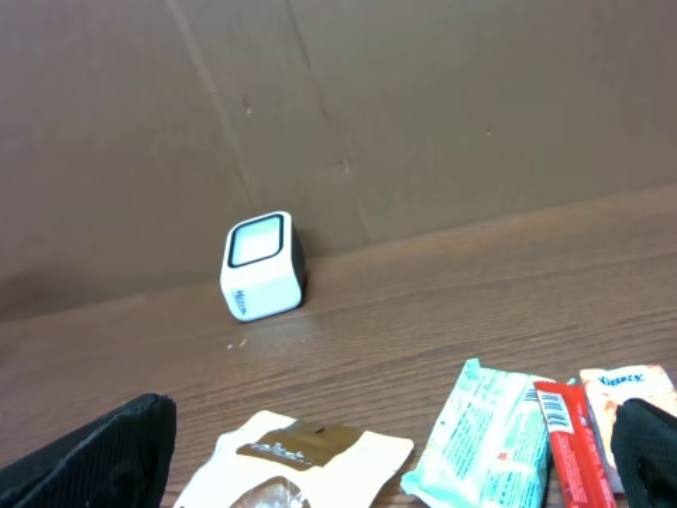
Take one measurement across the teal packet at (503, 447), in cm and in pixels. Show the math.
Actual size: about 6.8 cm
Edge pixels: (434, 427), (548, 460)
Size in pixels = sqrt((548 - 434)^2 + (460 - 427)^2) = 119 px
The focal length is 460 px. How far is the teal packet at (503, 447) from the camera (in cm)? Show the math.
Depth = focal length * actual size / size in pixels = 460 * 6.8 / 119 = 26.3 cm
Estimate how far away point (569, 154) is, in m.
0.57
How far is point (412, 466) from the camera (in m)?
0.30
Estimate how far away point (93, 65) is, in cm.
59.8
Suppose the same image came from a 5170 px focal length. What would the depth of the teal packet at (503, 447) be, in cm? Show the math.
Depth = focal length * actual size / size in pixels = 5170 * 6.8 / 119 = 295.4 cm
